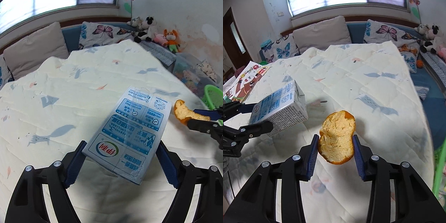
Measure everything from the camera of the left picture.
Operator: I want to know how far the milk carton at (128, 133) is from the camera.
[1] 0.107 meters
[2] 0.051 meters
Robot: [1]
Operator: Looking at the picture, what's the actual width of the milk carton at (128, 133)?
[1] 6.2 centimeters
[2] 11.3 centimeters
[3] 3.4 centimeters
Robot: [1]
